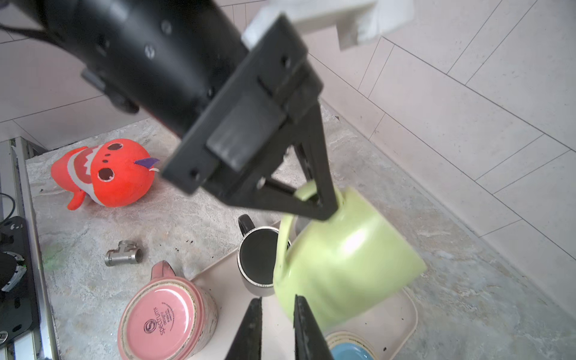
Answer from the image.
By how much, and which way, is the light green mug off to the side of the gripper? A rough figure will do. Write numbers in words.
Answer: Two inches right
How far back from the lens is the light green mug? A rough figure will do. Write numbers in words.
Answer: Five inches
